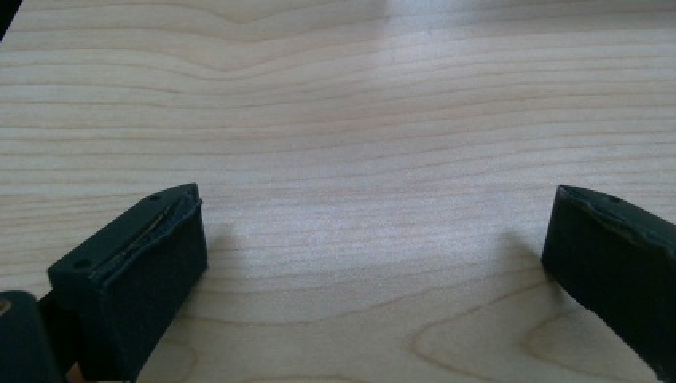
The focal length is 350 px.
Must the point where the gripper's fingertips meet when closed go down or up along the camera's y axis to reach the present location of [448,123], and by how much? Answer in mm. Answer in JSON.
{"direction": "up", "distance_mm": 37}

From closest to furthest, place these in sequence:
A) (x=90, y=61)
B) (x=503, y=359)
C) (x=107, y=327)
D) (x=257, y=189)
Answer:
(x=107, y=327) < (x=503, y=359) < (x=257, y=189) < (x=90, y=61)

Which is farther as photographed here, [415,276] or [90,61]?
[90,61]

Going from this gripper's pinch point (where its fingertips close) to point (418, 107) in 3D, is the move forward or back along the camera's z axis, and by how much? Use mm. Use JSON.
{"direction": "forward", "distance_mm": 45}

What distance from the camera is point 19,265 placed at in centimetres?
12.9

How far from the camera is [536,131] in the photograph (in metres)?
0.151

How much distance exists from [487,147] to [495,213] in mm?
30

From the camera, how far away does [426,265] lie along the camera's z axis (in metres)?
0.126

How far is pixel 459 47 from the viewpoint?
17.4cm

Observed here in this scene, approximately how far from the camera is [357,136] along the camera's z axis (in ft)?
0.495

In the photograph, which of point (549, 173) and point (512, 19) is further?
point (512, 19)

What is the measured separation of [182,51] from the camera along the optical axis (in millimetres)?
175

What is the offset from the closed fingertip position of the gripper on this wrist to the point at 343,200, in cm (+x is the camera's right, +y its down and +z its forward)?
(-0.8, -0.3, 2.5)

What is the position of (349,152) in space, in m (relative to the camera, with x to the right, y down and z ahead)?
(0.006, -0.016, 0.147)

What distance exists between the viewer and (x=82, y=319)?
0.199 feet

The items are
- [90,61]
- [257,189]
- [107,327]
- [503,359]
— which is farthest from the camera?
[90,61]

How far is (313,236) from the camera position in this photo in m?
0.131

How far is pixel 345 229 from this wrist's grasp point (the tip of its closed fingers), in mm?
23

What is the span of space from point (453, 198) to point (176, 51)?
153 mm

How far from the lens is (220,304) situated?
12.1 centimetres

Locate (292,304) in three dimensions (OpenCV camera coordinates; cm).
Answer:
(-1.5, 4.0, 12.1)

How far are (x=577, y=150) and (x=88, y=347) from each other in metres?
0.178

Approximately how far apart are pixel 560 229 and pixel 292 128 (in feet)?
0.353

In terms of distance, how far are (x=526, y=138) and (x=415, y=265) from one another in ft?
0.256

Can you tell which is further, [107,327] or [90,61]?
[90,61]

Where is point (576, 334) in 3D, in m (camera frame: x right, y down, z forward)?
(0.080, 0.048, 0.115)

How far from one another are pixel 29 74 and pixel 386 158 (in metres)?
0.182
